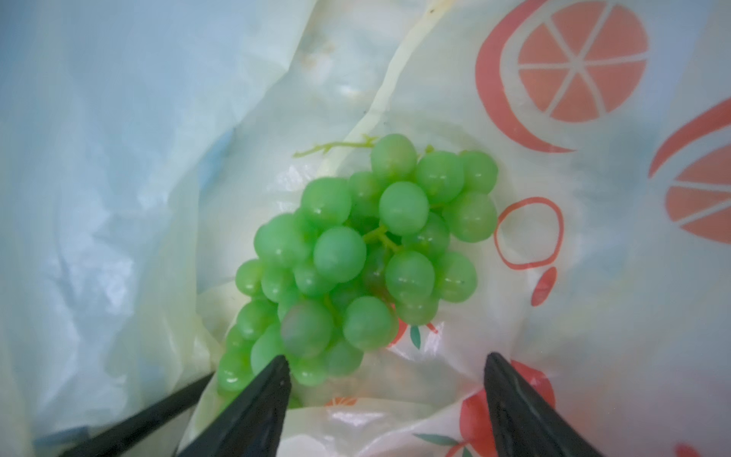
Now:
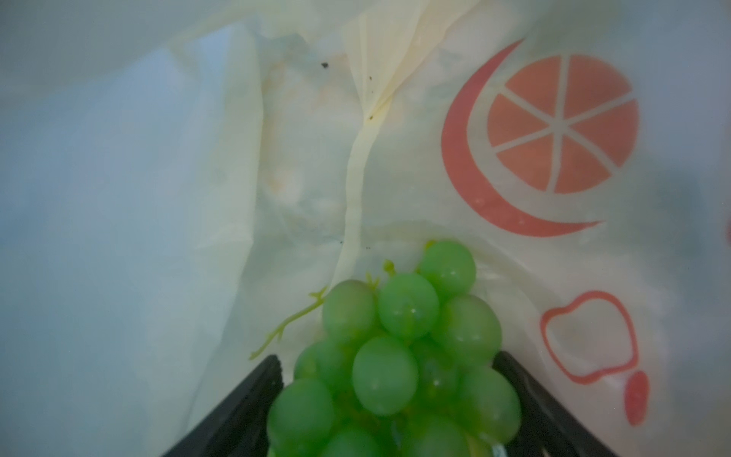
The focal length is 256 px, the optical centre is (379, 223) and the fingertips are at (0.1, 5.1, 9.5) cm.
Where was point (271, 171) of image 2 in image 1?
[307, 52]
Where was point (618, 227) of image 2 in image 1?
[584, 158]
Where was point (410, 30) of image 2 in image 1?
out of view
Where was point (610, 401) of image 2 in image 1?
[524, 286]
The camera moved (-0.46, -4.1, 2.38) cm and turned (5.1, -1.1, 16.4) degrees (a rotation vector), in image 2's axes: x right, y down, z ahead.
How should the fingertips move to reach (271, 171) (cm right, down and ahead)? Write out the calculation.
Same point in image 1: (307, 52)
Lens distortion: small, but non-square pixels can throw off triangulation
Depth by eye ≈ 12.8 cm
Right of the camera ≈ -5.4 cm
Down from the camera ≈ -2.4 cm
From the fingertips = (right, down, depth) - fingertips = (-5.4, -2.4, 12.8) - (0.1, 5.1, 9.5) = (-5.5, -7.5, 3.3) cm
Between the fingers? no
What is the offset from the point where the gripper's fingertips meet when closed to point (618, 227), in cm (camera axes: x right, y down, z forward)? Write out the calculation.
Same point in image 1: (584, 158)
Lens distortion: small
Without the rotation = (584, 158) rotated by (-5.1, 1.1, -16.4) degrees = (563, 126)
Disparity in y = 126 - 227 = -101 px
Pixels from centre = 126 - 223 = -97 px
Depth = (focal length × move down - pixels from centre × move ahead) / disparity = (256 × (-4.1) - (-97) × 2.38) / (-101) = (-1049.6 - (-230.86)) / (-101) = -818.74 / (-101) = 8.1 cm
Right of the camera = (x - centre x) × depth / focal length = (618 - 379) × 8.1 / 256 = 7.6 cm
Down from the camera = (y - centre y) × depth / focal length = (227 - 223) × 8.1 / 256 = 0.1 cm
From the fingertips = (right, down, depth) - fingertips = (7.6, 0.1, 8.1) - (0.1, 5.1, 9.5) = (7.5, -5.0, -1.4) cm
Between the fingers? no
